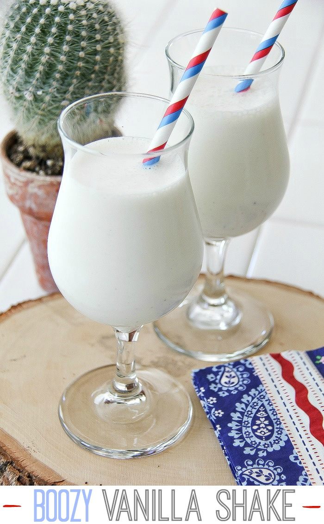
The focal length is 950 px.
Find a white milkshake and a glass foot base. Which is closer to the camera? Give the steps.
White milkshake: pixel (125, 234), depth ≈ 47.4 cm
Glass foot base: pixel (127, 416), depth ≈ 56.1 cm
Depths: 47.4 < 56.1
Closer to the camera: white milkshake
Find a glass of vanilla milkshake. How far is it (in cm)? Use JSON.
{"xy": [123, 263], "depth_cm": 47.8}
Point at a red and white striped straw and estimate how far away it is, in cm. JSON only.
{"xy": [186, 84], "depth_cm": 47.1}
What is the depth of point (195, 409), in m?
0.569
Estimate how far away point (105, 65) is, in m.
0.625
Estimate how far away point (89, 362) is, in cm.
59.8
